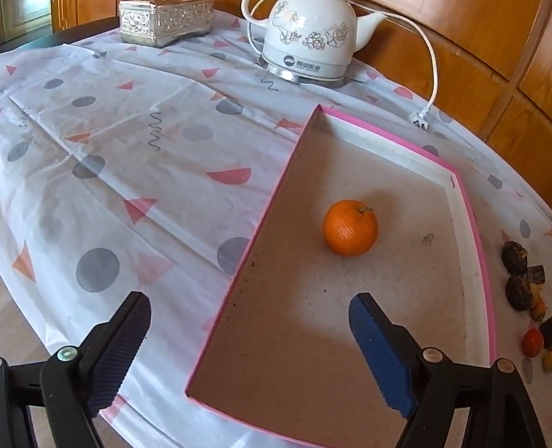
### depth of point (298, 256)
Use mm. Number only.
197

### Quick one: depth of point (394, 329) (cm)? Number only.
9.0

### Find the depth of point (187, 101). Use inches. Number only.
11.9

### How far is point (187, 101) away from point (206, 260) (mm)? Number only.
215

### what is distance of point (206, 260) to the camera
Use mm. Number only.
180

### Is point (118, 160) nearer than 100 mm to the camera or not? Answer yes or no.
no

